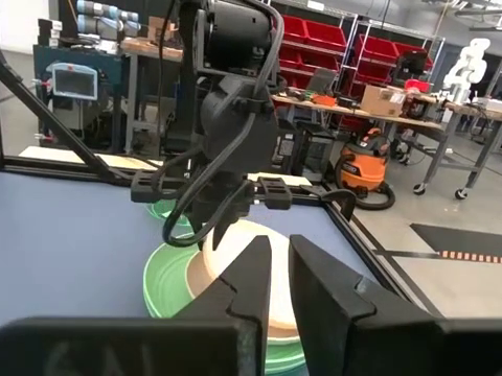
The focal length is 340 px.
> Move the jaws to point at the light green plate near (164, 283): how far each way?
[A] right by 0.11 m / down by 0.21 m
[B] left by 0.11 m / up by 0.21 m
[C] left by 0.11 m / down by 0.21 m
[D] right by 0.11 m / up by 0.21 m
C
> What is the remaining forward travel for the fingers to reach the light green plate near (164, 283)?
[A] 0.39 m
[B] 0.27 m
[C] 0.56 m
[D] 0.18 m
B
